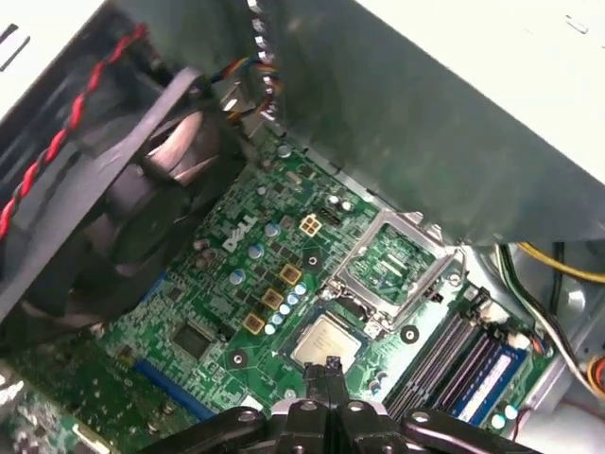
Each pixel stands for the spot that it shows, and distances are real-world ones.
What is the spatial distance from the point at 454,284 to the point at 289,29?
17.4 cm

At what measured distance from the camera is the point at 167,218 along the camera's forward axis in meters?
0.144

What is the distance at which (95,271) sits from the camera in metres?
0.140

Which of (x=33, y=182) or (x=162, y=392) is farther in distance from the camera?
(x=162, y=392)

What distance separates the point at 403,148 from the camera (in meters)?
0.155

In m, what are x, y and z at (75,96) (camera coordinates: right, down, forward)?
(-0.055, -0.032, 0.089)

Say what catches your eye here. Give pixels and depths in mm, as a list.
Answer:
- small silvery-grey square cpu (326, 343): 223 mm
- green motherboard (228, 285): 232 mm

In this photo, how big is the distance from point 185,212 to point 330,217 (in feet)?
0.294

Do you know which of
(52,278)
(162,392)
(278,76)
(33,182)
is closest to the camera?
(33,182)

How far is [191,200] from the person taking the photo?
0.583 feet

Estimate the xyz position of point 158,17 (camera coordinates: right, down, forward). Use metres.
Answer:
(-0.046, -0.068, 0.118)

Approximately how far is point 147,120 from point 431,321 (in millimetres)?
201

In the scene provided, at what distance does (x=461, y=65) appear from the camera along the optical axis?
9.5 cm

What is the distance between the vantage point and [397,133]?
14.7 centimetres

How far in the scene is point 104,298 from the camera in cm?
15.5

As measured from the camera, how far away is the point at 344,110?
0.160 metres

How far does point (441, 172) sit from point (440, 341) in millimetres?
121

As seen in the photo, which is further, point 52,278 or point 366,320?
point 366,320
